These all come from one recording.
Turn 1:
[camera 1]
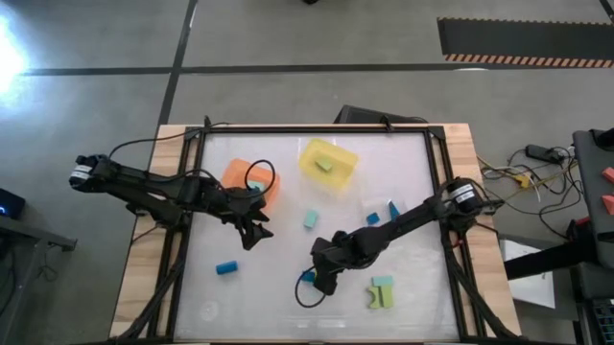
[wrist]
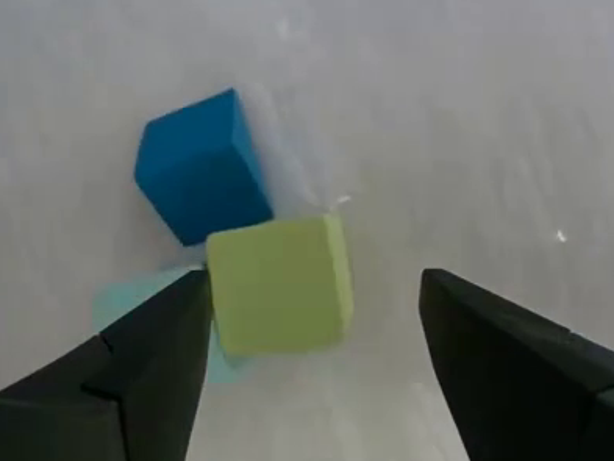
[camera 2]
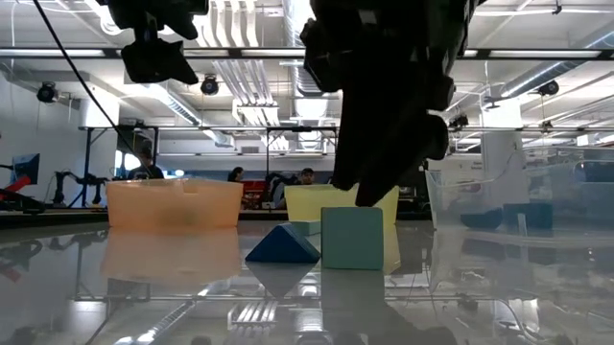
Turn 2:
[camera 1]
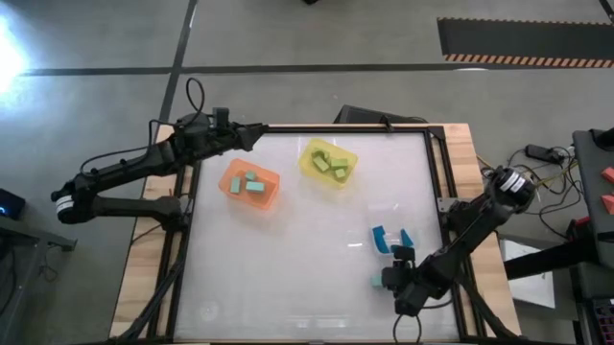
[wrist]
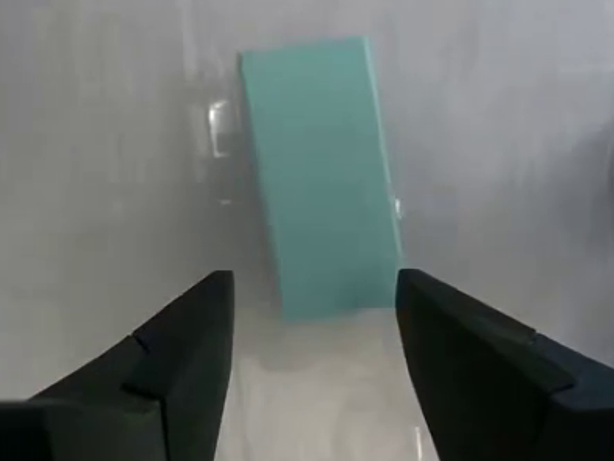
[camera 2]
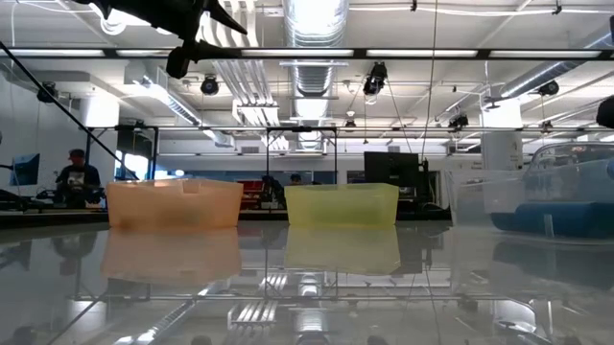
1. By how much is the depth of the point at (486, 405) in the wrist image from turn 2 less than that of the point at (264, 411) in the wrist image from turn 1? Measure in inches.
3.0 inches
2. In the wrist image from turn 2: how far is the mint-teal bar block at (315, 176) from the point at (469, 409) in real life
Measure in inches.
about 2.3 inches
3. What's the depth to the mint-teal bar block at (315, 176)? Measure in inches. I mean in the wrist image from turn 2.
about 4.5 inches
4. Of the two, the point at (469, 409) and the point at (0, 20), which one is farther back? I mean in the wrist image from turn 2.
the point at (0, 20)
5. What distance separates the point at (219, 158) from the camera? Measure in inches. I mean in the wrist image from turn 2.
about 5.0 inches
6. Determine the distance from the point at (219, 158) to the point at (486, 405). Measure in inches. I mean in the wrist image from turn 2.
about 3.2 inches
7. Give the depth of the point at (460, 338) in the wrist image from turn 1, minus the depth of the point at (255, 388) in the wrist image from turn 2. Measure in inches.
-1.6 inches
